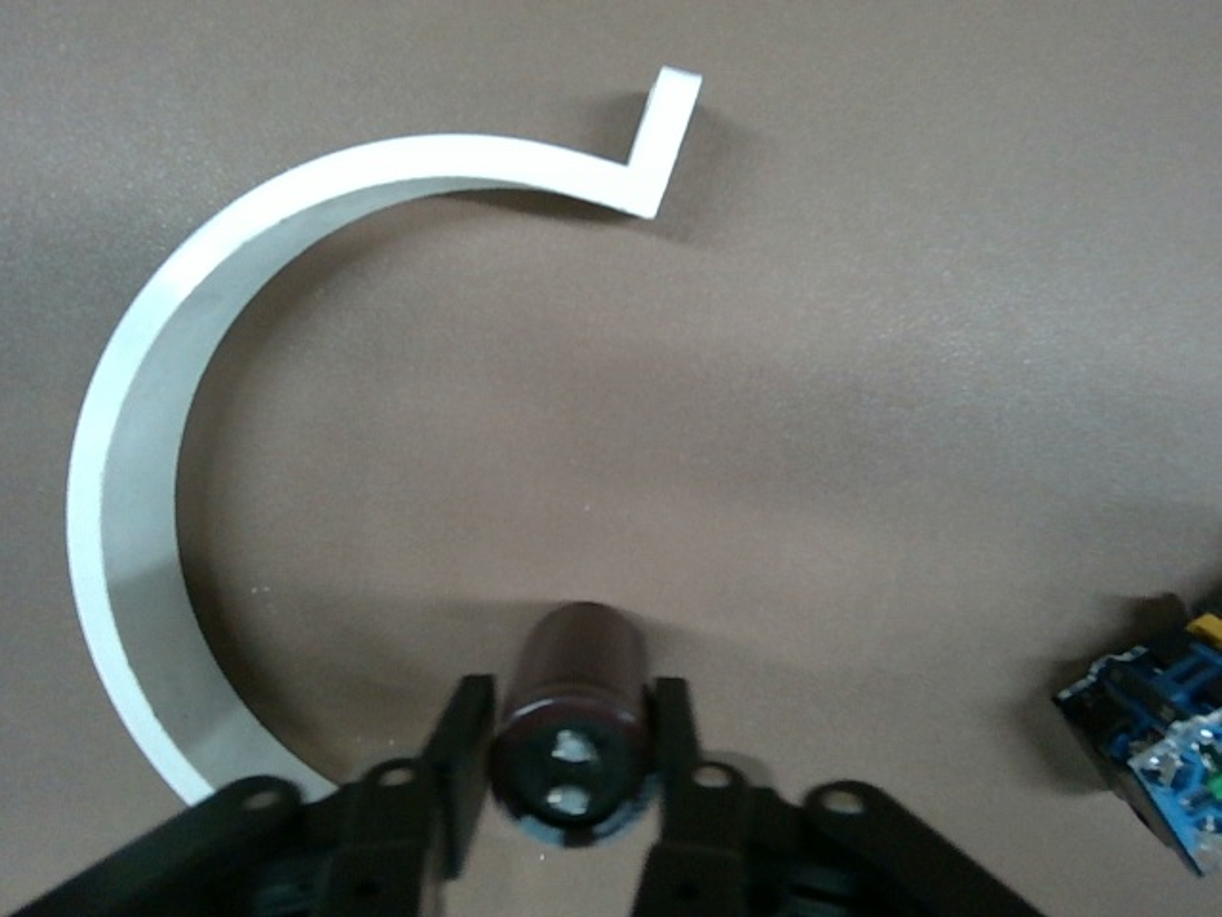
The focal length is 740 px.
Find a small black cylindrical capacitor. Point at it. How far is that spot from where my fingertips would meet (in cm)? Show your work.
Where the fingertips would meet: pixel (570, 746), depth: about 16.4 cm
Small black cylindrical capacitor: pixel (575, 746), depth: about 12.7 cm
Forward = object depth - fingertip depth = 12.7 - 16.4 = -3.7 cm
Right of the fingertips: about 0.3 cm
Down from the fingertips: about -1.4 cm
Distance = sqrt(forward^2 + right^2 + down^2) = sqrt((-3.7)^2 + 0.3^2 + (-1.4)^2) = 4.0 cm
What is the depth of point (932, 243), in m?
0.151
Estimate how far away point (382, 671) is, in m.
0.167
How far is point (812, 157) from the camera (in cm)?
14.8
